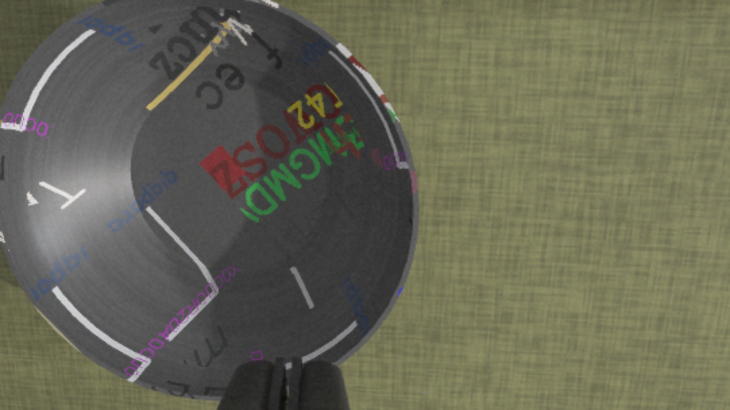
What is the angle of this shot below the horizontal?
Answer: about 71°
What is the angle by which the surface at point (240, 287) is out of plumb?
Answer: about 51°
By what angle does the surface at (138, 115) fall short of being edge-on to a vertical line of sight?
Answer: about 52°
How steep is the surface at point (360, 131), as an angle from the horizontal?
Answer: about 46°
